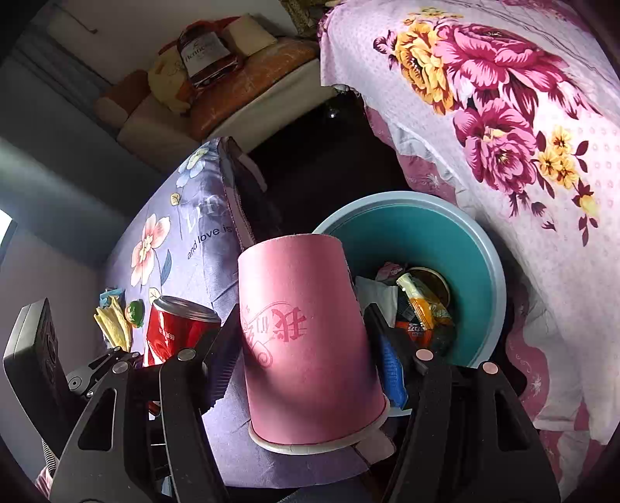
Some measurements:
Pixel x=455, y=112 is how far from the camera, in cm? about 20.7cm
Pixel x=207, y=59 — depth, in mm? about 806mm
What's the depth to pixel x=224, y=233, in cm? about 30.0cm
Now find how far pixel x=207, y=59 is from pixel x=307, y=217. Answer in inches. about 37.1in
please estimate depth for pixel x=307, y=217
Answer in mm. about 927mm
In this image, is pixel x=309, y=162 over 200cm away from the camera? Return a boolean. false
